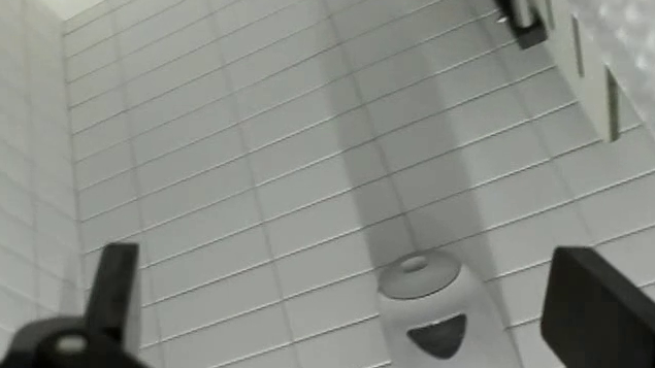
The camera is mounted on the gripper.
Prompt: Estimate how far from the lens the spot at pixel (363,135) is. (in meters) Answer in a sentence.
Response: The distance between the lens and the spot at pixel (363,135) is 1.351 m.

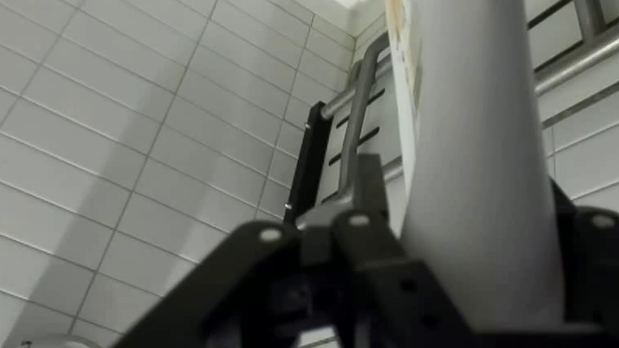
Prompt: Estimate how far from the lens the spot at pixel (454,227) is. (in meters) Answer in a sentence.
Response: The distance between the lens and the spot at pixel (454,227) is 0.126 m.

